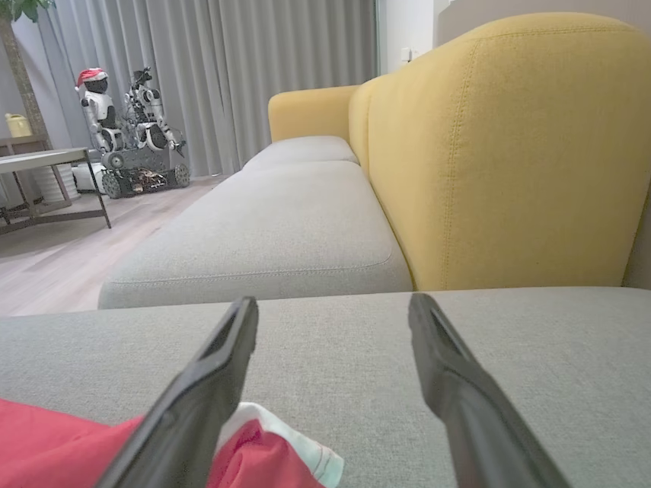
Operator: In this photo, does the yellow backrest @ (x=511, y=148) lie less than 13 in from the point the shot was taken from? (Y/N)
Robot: N
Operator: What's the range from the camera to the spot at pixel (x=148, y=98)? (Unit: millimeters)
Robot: 3244 mm
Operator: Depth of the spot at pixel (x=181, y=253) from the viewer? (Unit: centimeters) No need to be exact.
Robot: 69 cm
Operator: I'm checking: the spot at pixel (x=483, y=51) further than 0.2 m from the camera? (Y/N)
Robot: Y
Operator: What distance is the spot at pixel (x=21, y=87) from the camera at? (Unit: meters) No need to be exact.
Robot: 2.95 m
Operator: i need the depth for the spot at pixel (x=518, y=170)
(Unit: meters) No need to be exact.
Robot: 0.51 m
